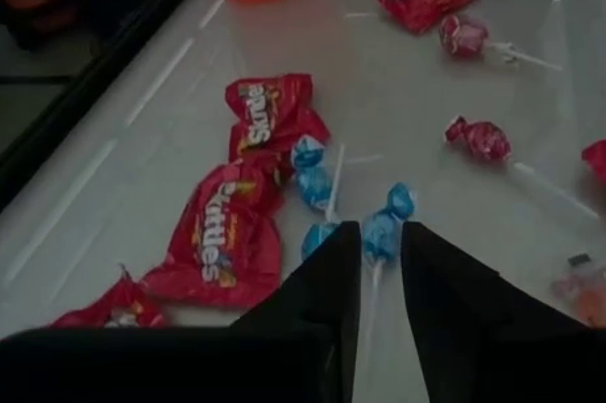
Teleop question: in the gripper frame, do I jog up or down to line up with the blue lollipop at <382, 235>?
down
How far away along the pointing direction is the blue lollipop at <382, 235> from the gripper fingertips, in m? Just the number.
0.081
